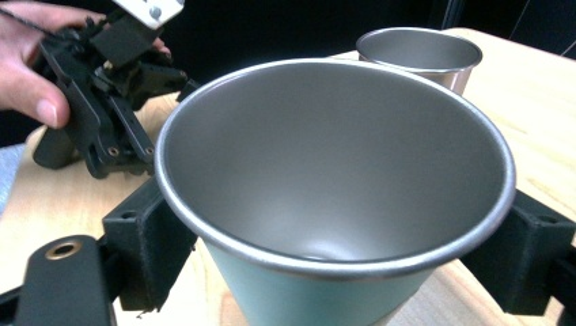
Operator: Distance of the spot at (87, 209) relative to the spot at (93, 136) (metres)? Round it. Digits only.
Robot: 0.07
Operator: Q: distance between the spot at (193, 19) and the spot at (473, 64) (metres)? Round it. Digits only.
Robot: 0.89
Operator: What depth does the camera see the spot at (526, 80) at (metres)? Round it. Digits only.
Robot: 0.33
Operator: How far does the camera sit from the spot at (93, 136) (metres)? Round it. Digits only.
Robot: 0.17
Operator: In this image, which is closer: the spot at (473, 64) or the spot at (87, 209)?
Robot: spot at (473, 64)
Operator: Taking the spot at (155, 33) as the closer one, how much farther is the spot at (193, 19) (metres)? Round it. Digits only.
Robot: 0.70
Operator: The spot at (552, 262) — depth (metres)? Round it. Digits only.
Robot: 0.06
